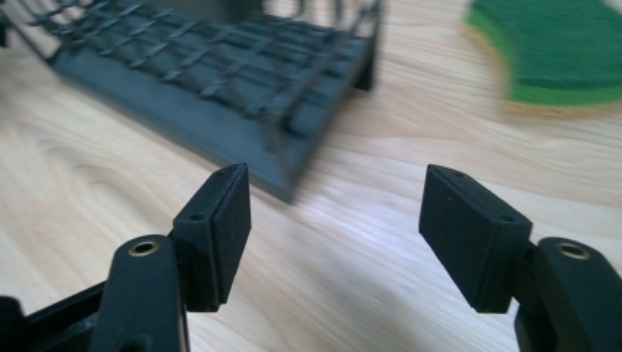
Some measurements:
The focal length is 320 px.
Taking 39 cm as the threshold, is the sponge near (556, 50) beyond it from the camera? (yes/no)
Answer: No.
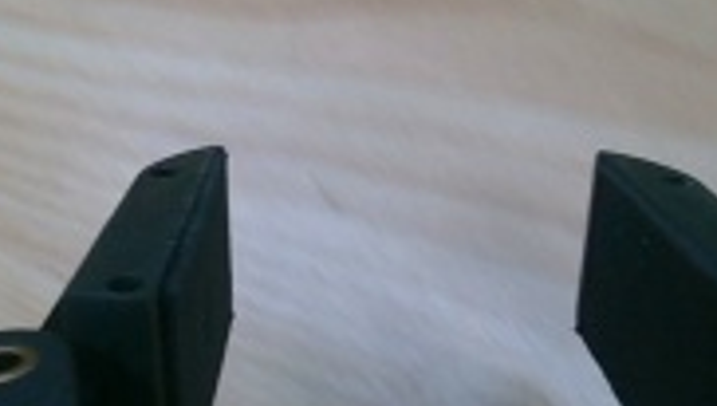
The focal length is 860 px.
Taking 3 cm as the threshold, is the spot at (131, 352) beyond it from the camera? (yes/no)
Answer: Yes.
